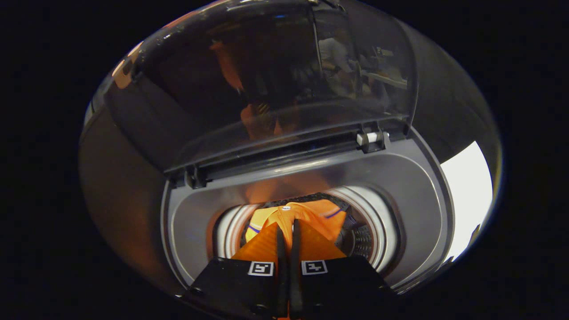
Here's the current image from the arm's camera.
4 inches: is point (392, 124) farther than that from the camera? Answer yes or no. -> Yes.
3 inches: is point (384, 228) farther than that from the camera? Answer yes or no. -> Yes.
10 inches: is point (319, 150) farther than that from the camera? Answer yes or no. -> No.
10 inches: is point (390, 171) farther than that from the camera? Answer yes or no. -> No.
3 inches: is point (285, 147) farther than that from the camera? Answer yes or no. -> Yes.
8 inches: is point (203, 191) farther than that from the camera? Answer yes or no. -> No.
